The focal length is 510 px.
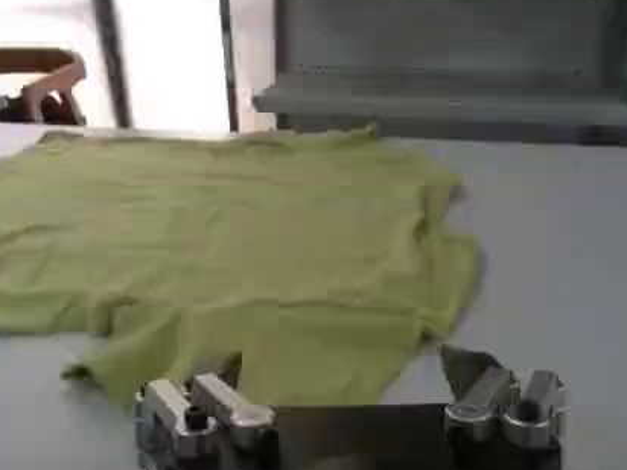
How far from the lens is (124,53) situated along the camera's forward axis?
1897 mm

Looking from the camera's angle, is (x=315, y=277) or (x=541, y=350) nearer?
(x=541, y=350)

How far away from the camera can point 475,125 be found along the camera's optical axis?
4.845 feet

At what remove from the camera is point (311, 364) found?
0.275m

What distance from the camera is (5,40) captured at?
199.0 cm

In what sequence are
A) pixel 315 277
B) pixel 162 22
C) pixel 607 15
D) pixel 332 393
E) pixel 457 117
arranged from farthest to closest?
pixel 162 22 → pixel 607 15 → pixel 457 117 → pixel 315 277 → pixel 332 393

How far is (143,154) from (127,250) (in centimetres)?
25.2

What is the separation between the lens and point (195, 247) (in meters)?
0.402

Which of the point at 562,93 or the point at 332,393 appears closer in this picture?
the point at 332,393

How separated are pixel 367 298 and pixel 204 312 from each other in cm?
10.4

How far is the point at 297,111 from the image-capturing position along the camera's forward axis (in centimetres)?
121.9

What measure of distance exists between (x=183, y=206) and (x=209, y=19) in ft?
4.898

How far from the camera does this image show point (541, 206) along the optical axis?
467 millimetres

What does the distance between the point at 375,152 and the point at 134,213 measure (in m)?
0.291

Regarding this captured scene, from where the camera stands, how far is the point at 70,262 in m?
0.384

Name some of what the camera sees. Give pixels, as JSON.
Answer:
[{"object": "sleeve", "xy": [250, 365]}]

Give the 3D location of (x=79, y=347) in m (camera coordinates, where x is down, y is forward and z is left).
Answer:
(0.066, 0.299, 0.138)

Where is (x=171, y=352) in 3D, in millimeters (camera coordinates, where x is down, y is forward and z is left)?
(67, 288, 81)
